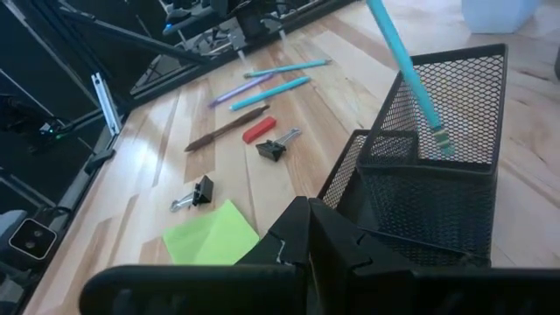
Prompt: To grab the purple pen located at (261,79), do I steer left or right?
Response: Going by the photo, left.

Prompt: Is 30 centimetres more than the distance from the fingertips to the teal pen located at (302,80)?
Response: No.

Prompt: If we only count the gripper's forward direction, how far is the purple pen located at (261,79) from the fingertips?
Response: About 443 millimetres.

